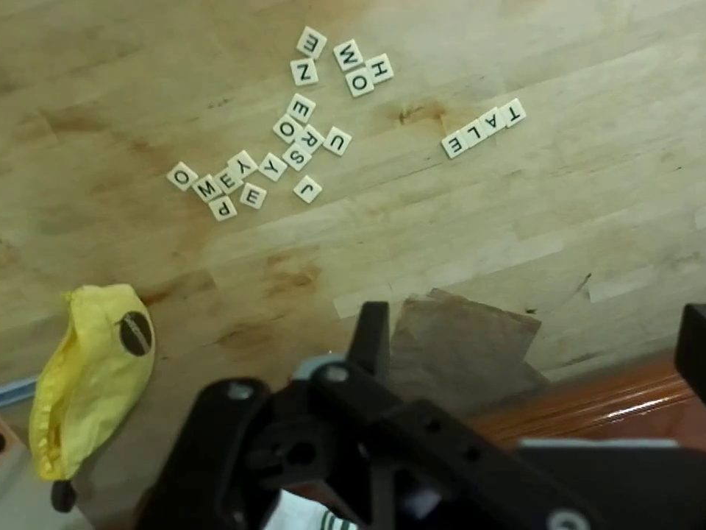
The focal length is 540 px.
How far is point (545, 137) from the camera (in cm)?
48.3
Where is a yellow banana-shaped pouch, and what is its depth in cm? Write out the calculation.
Pixel: (94, 375)
Edges: (42, 368), (138, 399)
Apparent size = √((138 − 42)² + (399 − 368)²) = 101 px
Real size ≈ 9.4 cm
Distance from the camera = focal length × real size ÷ apparent size = 540 × 9.4 ÷ 101 = 50.3 cm
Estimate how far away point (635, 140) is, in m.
0.493
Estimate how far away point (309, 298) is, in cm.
52.6
